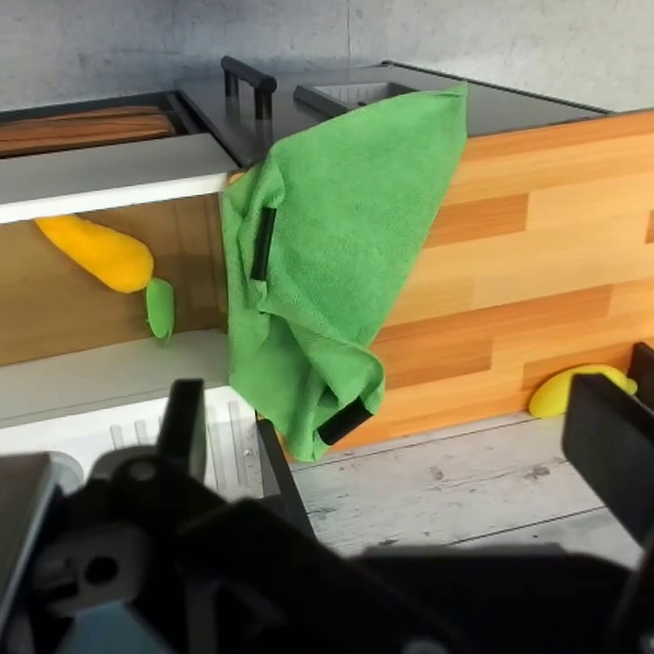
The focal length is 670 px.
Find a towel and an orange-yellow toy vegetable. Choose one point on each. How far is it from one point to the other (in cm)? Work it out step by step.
Towel: at (358, 217), depth ~ 45.9 cm
Orange-yellow toy vegetable: at (103, 253), depth ~ 51.1 cm
Difference in the image plane ~ 19.0 cm
Depth difference = 51.1 - 45.9 = 5.2 cm
Total distance = sqrt(difference in the image plane**2 + depth difference**2) = sqrt(19.0**2 + 5.2**2) = 19.7 cm
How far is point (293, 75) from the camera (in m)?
0.910
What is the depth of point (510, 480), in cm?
51.1
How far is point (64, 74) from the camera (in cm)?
91.0
